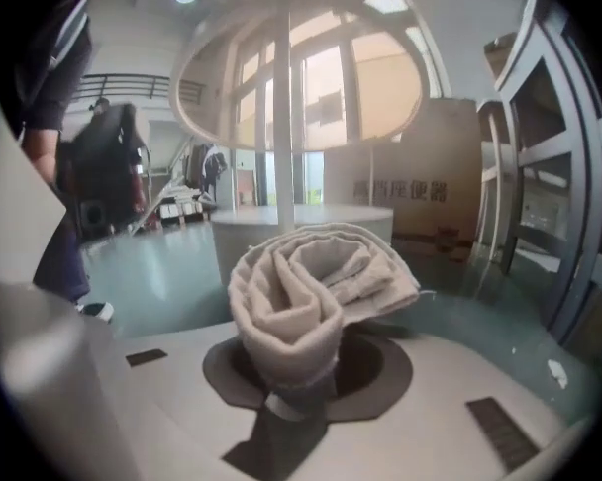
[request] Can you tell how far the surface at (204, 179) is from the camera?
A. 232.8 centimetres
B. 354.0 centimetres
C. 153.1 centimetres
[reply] A
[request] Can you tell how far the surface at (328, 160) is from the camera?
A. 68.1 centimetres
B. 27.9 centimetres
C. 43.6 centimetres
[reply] A
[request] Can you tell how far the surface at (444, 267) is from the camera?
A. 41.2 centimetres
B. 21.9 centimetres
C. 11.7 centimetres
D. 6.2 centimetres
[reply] A
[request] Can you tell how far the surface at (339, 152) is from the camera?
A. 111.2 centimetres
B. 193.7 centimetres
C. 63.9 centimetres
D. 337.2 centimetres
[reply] C
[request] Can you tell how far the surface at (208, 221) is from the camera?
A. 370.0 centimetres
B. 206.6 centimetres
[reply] B
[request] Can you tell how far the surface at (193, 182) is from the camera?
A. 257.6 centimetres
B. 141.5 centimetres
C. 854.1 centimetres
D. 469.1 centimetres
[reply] A
